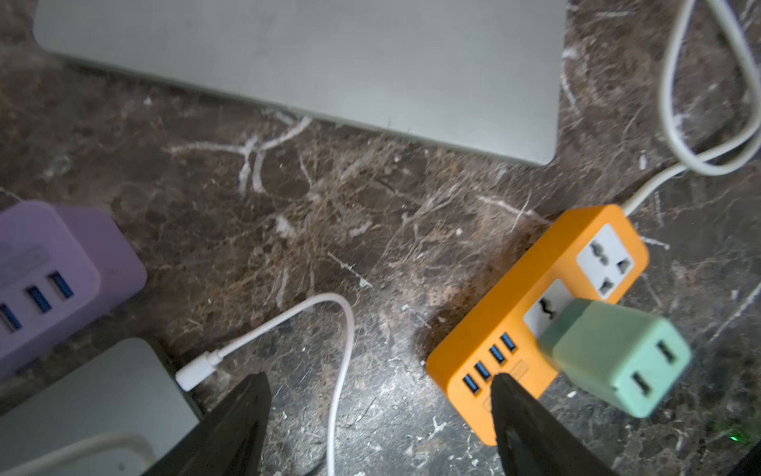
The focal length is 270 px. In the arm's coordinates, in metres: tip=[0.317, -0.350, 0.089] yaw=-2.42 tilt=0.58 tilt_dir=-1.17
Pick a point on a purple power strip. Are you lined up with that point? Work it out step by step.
Purple power strip: pixel (72, 270)
Where the gripper would land: (353, 332)
Error right in the image: about -0.127 m
Error up in the image: about 0.039 m
Image right, in the arm's axes = (cos(yaw), sin(yaw)) = (cos(-2.42), sin(-2.42)) = (-0.751, -0.661)
Image up, in the arm's axes = (-sin(yaw), cos(yaw)) = (0.661, -0.751)
Move = error right * image right + error up * image up = -0.127 * (-0.751, -0.661) + 0.039 * (0.661, -0.751) = (0.121, 0.055) m
Target = tip + move = (0.317, -0.350) + (0.121, 0.055) = (0.438, -0.295) m
Length of the move = sqrt(0.121^2 + 0.055^2) = 0.133 m
Lined up (within 0.02 m)? 0.133 >= 0.02, so no
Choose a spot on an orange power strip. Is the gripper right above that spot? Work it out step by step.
Orange power strip: pixel (587, 260)
Where the gripper would land: (353, 332)
Error right in the image: about 0.143 m
Error up in the image: about 0.042 m
Image right, in the arm's axes = (cos(yaw), sin(yaw)) = (cos(-2.42), sin(-2.42)) = (-0.751, -0.661)
Image up, in the arm's axes = (-sin(yaw), cos(yaw)) = (0.661, -0.751)
Move = error right * image right + error up * image up = 0.143 * (-0.751, -0.661) + 0.042 * (0.661, -0.751) = (-0.080, -0.126) m
Target = tip + move = (0.317, -0.350) + (-0.080, -0.126) = (0.237, -0.476) m
Length of the move = sqrt((-0.080)^2 + (-0.126)^2) = 0.149 m
Lined up (within 0.02 m)? 0.149 >= 0.02, so no
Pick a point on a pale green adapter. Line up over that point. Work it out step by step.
Pale green adapter: pixel (622, 352)
Where the gripper would land: (353, 332)
Error right in the image: about 0.115 m
Error up in the image: about 0.003 m
Image right, in the arm's axes = (cos(yaw), sin(yaw)) = (cos(-2.42), sin(-2.42)) = (-0.751, -0.661)
Image up, in the arm's axes = (-sin(yaw), cos(yaw)) = (0.661, -0.751)
Move = error right * image right + error up * image up = 0.115 * (-0.751, -0.661) + 0.003 * (0.661, -0.751) = (-0.084, -0.078) m
Target = tip + move = (0.317, -0.350) + (-0.084, -0.078) = (0.233, -0.428) m
Length of the move = sqrt((-0.084)^2 + (-0.078)^2) = 0.115 m
Already lined up (within 0.02 m)? 0.115 >= 0.02, so no
